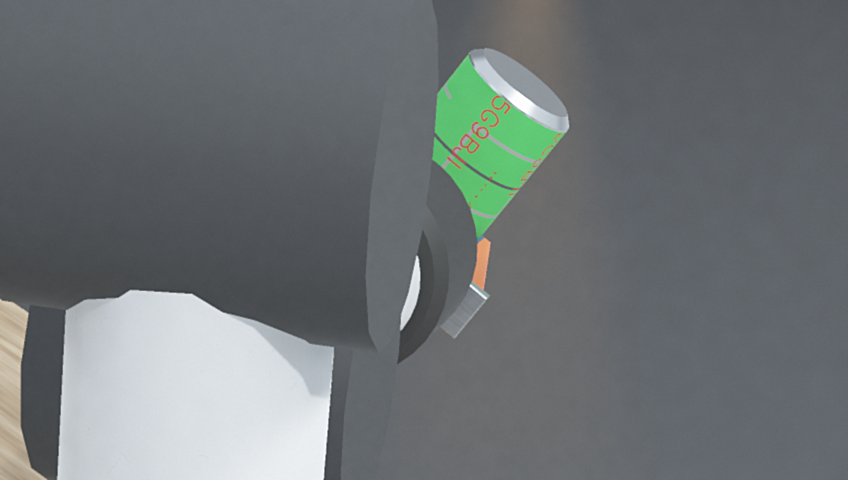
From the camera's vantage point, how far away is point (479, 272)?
88.8 cm

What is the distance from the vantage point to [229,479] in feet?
1.758

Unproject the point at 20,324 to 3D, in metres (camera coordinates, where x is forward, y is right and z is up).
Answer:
(1.090, -0.204, -0.043)

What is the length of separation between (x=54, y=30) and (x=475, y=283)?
381 mm

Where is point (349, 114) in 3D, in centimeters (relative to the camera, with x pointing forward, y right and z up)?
(49.8, -1.7, 2.9)

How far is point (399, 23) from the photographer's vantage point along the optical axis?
512 millimetres

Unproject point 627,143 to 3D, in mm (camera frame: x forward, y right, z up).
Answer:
(2927, 276, 131)

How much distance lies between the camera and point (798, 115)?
3001 millimetres

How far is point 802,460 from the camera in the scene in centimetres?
238.3

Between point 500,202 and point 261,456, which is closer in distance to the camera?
point 261,456

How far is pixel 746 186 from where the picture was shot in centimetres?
284.5

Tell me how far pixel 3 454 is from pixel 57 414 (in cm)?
37.5

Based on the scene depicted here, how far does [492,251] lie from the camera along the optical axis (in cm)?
270.4

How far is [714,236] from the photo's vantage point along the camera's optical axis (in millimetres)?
2746

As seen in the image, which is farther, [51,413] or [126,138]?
[51,413]

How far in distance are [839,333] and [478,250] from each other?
173.7cm

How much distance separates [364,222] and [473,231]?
1.110 ft

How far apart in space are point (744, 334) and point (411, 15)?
2097 mm

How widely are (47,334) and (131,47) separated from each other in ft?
0.510

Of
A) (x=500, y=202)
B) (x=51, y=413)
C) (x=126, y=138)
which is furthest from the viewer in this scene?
(x=500, y=202)

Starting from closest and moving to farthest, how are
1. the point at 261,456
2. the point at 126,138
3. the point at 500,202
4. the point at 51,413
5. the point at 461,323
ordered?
the point at 126,138 < the point at 261,456 < the point at 51,413 < the point at 461,323 < the point at 500,202

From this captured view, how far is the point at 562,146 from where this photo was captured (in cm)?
291.6
